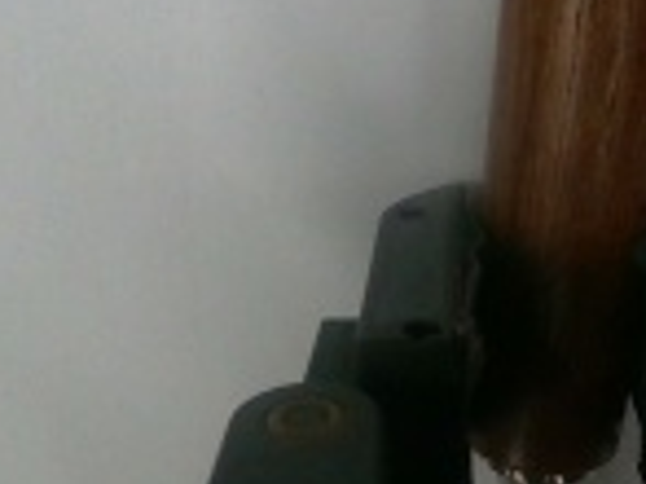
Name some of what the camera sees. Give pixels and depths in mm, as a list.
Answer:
- dark wooden handle [599, 33]: 76 mm

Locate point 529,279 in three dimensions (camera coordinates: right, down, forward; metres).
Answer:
(0.019, 0.003, 0.085)

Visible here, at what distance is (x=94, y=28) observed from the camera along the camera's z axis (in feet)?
0.35

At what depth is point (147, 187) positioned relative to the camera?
111 mm

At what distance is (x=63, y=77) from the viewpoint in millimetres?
108

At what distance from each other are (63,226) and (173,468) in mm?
32

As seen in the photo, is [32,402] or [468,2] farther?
[32,402]

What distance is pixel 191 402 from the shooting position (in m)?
0.12

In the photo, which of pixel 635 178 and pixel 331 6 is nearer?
pixel 635 178

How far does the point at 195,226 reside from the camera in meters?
0.11

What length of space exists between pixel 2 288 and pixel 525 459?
0.210ft

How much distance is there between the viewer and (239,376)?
0.12m

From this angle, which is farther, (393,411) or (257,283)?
(257,283)

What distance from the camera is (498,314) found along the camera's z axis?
3.44 inches

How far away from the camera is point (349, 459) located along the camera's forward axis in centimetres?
6.7

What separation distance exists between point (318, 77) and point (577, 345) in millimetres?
41

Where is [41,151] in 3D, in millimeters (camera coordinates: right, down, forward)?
(-31, -10, 111)

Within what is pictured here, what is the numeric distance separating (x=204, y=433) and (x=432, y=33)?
5.5 cm
